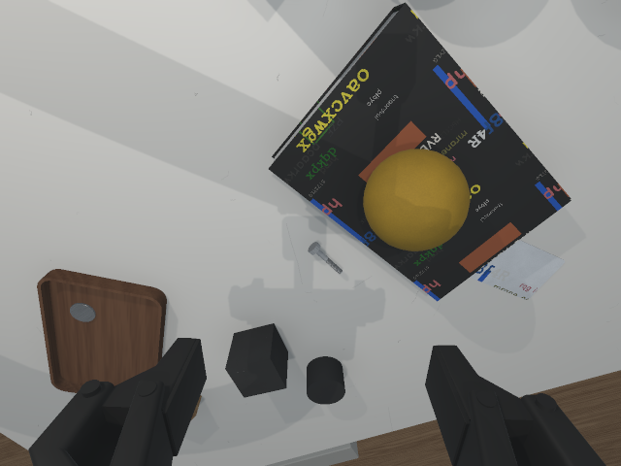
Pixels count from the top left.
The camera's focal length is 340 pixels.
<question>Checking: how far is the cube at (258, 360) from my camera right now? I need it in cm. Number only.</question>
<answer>32</answer>
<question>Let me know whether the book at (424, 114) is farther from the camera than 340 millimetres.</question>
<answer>No.</answer>
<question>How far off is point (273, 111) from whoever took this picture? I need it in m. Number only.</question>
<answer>0.26</answer>
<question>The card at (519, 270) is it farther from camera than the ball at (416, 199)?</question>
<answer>Yes.</answer>
